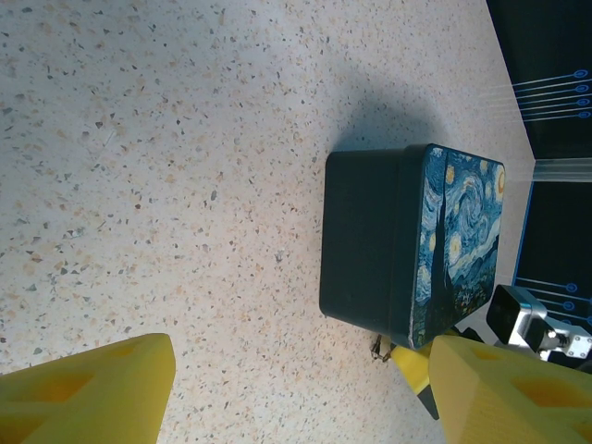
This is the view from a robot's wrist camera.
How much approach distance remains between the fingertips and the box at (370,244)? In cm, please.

13.9 centimetres.

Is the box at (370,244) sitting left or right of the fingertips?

Right.

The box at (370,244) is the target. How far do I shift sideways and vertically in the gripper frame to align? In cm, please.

Right: 4.5 centimetres and down: 4.9 centimetres.

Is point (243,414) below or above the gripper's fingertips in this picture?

Below.

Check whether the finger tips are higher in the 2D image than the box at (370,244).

No.

